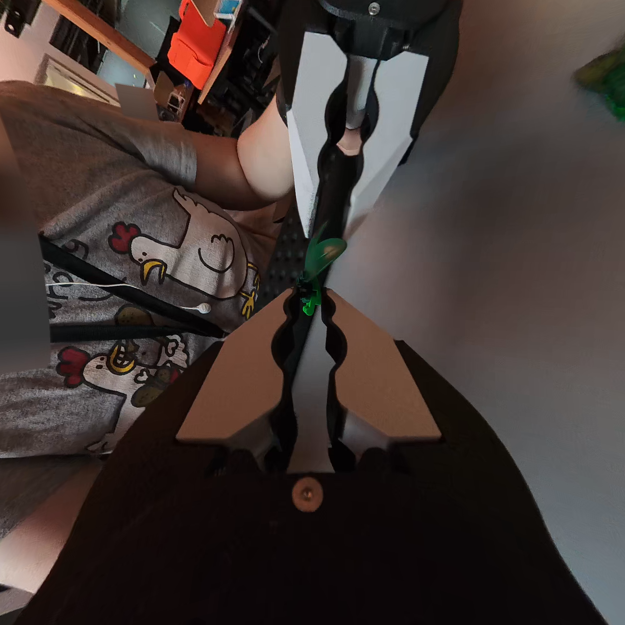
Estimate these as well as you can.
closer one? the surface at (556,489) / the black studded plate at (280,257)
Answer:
Pretty sure it's the surface at (556,489).
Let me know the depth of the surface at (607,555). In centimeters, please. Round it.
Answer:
Roughly 9 centimeters from the viewpoint.
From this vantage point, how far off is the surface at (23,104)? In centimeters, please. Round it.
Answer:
24 centimeters from the camera.
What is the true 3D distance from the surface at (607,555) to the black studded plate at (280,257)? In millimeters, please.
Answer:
Looks like 293 millimeters.
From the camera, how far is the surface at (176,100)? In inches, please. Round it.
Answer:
The depth is 119 inches.
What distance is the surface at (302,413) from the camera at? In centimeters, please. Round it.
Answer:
It's about 23 centimeters away.
